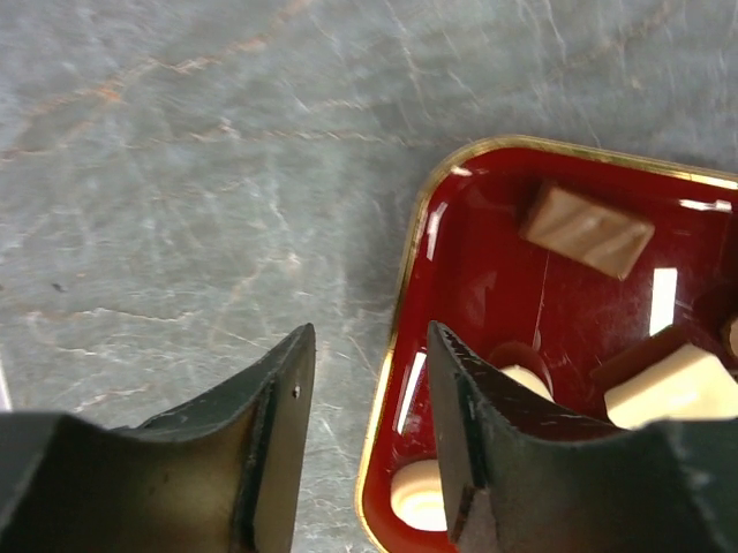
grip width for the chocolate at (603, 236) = 1.9cm
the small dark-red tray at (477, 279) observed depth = 16.3cm
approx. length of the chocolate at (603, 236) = 3.4cm
